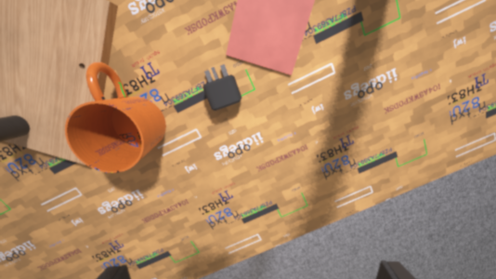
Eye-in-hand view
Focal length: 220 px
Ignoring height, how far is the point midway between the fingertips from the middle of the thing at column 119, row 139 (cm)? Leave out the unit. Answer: 15
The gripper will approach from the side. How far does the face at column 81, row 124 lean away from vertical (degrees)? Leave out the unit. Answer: 2
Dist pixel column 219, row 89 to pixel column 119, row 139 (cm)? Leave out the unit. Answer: 17
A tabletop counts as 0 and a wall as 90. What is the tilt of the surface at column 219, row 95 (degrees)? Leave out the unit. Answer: 0
